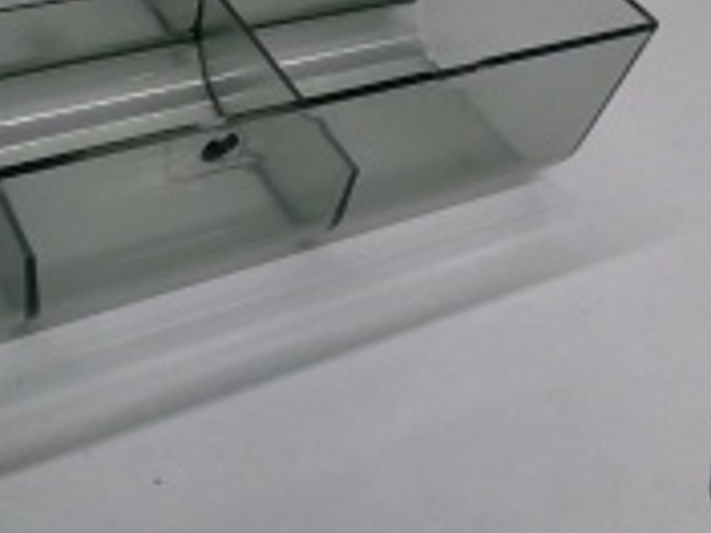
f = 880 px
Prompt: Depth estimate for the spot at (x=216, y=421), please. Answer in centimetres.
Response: Approximately 14.4 cm.

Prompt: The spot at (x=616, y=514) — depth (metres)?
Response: Maybe 0.152 m.

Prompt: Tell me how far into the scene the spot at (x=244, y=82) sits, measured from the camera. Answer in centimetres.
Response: Around 18.1 cm.

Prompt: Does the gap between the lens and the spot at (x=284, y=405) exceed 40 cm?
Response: no

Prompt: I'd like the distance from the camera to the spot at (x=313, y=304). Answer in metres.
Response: Looks like 0.165 m.

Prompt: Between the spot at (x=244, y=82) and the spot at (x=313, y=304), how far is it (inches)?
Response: Best guess: 2.0 in.

